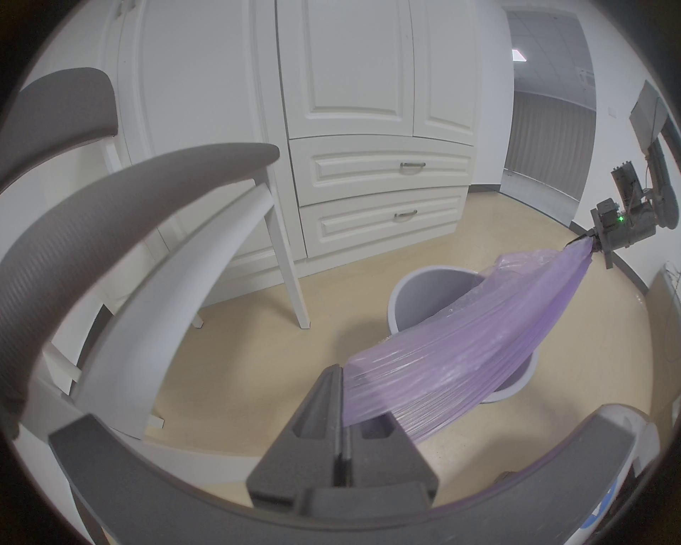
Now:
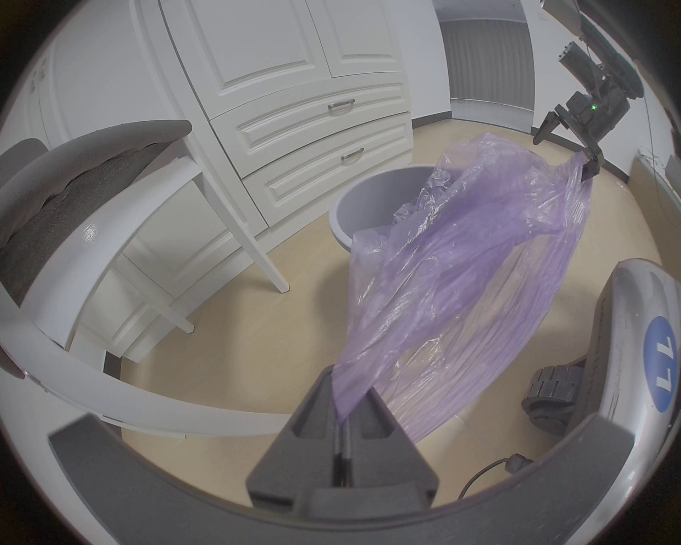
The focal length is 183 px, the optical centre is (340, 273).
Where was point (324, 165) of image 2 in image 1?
[377, 217]
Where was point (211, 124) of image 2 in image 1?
[290, 145]
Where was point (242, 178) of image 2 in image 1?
[300, 206]
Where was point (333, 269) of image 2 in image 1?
[357, 322]
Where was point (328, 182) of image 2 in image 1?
[375, 233]
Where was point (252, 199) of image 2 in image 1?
[302, 228]
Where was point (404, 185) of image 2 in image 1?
[454, 283]
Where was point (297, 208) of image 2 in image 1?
[339, 248]
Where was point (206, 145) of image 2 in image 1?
[278, 163]
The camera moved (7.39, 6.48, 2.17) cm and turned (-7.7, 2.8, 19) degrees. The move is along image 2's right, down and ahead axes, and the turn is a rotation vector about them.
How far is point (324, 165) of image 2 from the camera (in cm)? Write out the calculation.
Same point in image 1: (377, 217)
Lens distortion: too large to triangulate
Depth ~ 58.3 cm
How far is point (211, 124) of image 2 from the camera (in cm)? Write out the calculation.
Same point in image 1: (290, 145)
Lens distortion: too large to triangulate
Depth ~ 32.2 cm
